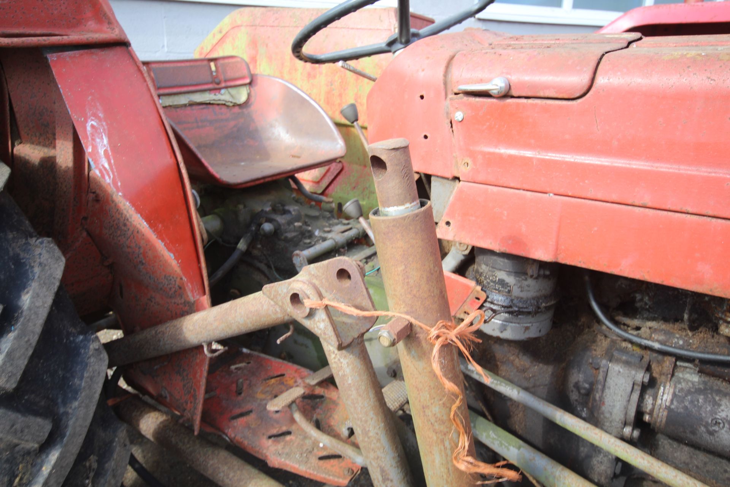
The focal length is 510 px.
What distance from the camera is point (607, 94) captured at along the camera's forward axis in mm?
894

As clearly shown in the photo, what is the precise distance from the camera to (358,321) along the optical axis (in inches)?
31.5

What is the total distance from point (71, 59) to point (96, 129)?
0.15 m

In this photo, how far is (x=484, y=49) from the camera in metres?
1.10

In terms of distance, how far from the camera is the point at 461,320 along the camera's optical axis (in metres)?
1.19

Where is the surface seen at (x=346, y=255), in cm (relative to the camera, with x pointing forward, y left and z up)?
(166, 6, -4)

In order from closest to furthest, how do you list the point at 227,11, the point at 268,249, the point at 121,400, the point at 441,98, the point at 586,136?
the point at 586,136 → the point at 441,98 → the point at 121,400 → the point at 268,249 → the point at 227,11

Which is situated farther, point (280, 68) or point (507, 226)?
point (280, 68)

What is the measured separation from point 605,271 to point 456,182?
0.35 metres

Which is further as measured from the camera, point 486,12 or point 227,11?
point 486,12

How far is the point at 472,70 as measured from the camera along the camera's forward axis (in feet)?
3.43

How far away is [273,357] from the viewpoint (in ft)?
4.99

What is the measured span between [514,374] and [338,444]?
443mm

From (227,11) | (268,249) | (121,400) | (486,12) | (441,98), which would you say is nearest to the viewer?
(441,98)

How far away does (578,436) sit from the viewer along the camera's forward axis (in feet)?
3.81

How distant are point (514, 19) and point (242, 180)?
403 cm

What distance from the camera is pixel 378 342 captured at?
4.52 ft

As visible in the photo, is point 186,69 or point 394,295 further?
point 186,69

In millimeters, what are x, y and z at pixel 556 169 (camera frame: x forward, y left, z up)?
(955, -356, 138)

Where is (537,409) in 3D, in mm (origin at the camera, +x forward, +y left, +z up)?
(1060, -356, -342)

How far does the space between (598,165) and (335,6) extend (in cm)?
75

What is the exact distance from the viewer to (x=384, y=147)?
66cm

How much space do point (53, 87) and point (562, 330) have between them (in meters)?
1.29
